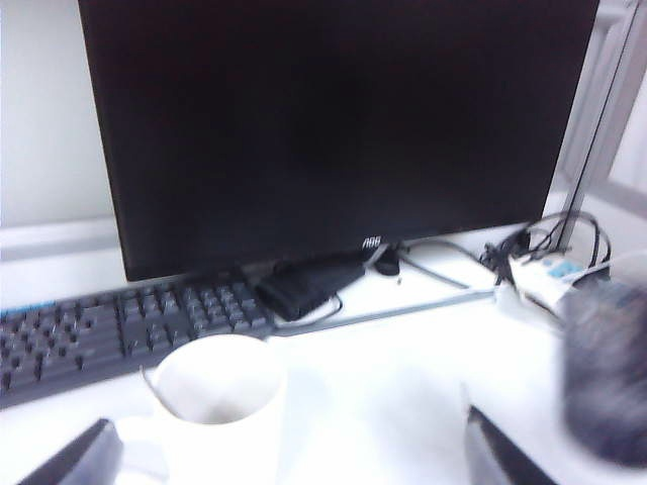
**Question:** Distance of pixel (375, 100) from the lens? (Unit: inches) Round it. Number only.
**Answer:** 18

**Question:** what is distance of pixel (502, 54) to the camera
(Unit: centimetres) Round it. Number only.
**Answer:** 50

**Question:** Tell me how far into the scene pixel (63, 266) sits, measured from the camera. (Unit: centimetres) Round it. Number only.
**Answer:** 52

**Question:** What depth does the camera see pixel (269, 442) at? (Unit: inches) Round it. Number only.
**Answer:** 12

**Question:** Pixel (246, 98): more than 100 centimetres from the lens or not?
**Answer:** Nope.

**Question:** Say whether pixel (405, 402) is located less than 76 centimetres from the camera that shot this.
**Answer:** Yep.

